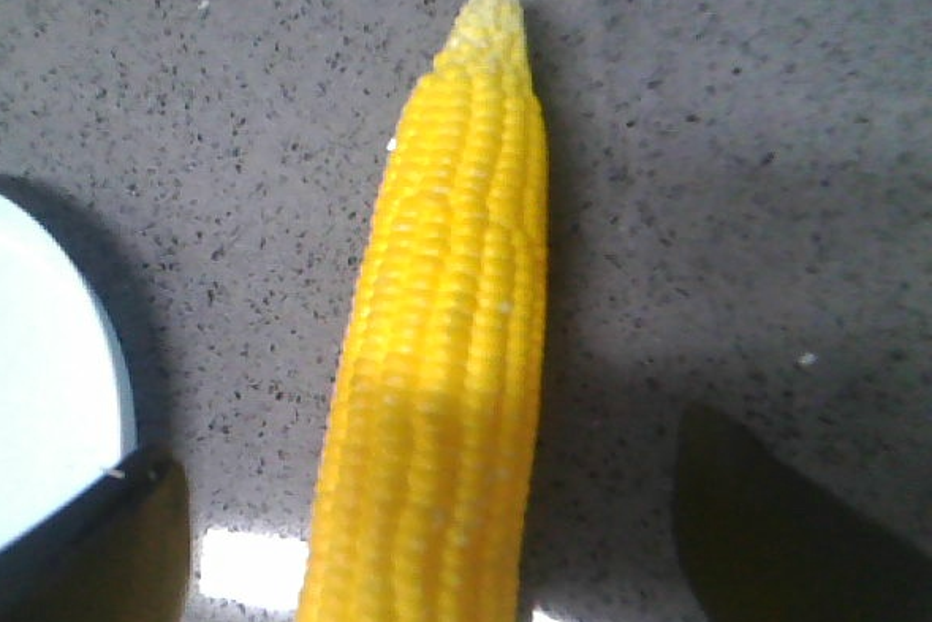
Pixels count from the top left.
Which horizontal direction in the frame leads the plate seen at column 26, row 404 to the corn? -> right
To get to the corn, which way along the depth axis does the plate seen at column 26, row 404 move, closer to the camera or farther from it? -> closer
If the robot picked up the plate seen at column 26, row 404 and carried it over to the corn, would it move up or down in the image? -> down
